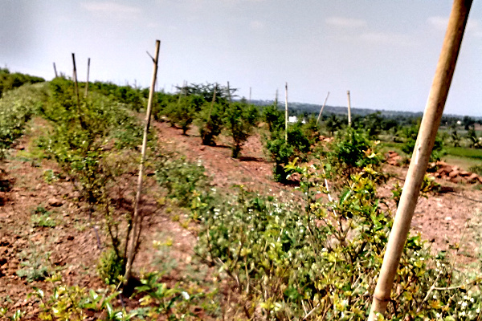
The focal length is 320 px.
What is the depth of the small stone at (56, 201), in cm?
597.7
